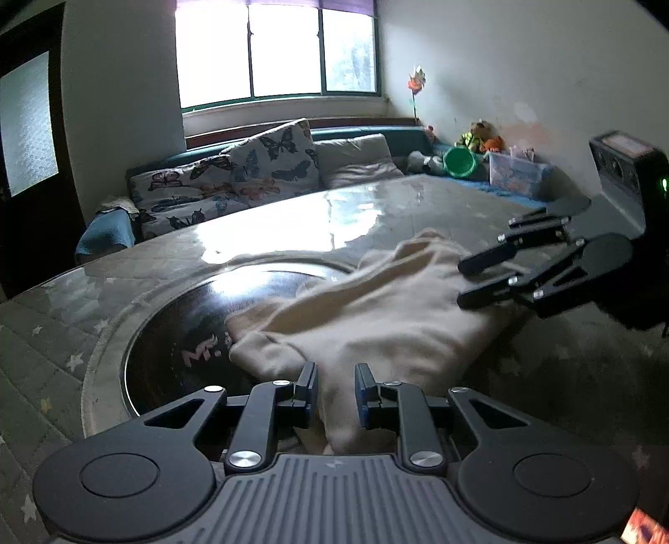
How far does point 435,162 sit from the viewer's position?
2092 mm

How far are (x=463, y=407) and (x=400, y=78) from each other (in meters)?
3.313

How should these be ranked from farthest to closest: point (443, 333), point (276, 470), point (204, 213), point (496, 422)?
point (204, 213) > point (443, 333) > point (496, 422) > point (276, 470)

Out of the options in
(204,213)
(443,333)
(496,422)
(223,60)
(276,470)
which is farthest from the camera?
(223,60)

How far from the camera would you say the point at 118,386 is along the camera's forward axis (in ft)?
0.721

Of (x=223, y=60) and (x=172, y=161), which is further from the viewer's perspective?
(x=223, y=60)

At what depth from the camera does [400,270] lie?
29.1cm

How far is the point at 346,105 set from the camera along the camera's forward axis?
8.546ft

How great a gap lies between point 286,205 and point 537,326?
19.18 inches

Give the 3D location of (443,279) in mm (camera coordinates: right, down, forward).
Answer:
(97, -14, 270)

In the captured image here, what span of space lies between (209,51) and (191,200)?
1613 mm

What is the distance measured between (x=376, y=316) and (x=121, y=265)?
42.5cm

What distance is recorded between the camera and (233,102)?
2216 millimetres

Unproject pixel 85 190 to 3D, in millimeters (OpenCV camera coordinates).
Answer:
(-1572, -659, 1392)

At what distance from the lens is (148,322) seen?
29.5 centimetres

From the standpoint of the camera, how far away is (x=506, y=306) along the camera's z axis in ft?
0.747

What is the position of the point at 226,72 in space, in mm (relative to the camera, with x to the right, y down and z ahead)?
(-952, -1926, 2062)

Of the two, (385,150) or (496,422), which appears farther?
(385,150)

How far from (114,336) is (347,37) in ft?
11.117

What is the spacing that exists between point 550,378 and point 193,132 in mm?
2665

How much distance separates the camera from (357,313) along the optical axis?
0.824 feet

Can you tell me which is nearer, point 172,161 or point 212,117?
point 172,161

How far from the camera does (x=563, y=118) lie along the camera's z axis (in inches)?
54.85
